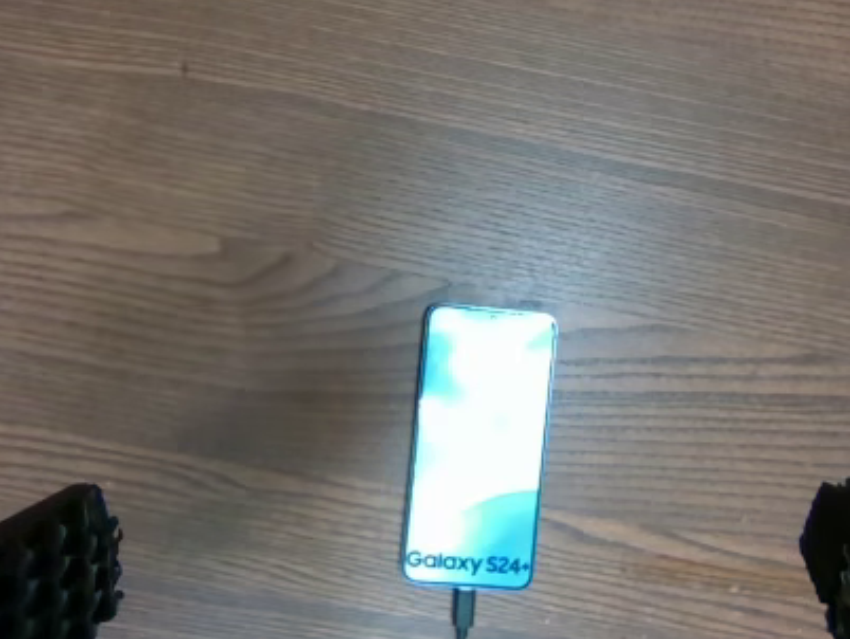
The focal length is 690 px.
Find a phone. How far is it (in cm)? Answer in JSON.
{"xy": [487, 354], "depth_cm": 39.2}
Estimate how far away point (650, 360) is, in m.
0.411
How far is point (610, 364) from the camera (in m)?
0.408
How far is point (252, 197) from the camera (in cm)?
39.2
